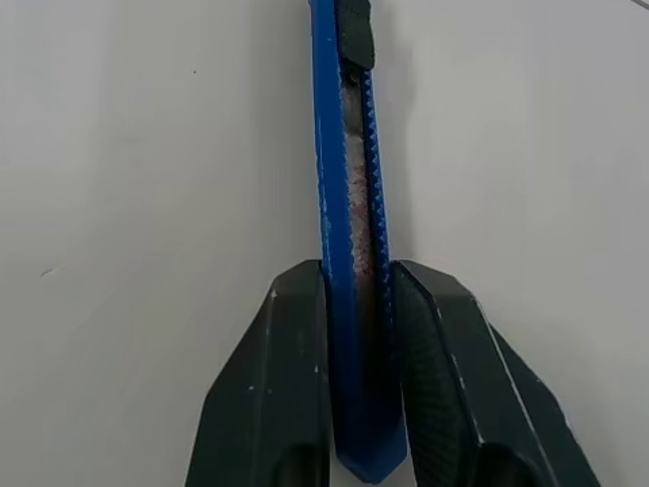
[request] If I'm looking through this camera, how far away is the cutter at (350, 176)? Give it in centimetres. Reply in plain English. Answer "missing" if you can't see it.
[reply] Maybe 10.1 cm.
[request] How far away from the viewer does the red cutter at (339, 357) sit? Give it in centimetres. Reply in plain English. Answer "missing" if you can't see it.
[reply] missing
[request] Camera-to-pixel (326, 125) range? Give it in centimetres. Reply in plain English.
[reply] 10.2 cm or so.
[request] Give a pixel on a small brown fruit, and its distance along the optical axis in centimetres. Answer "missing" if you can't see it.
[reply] missing
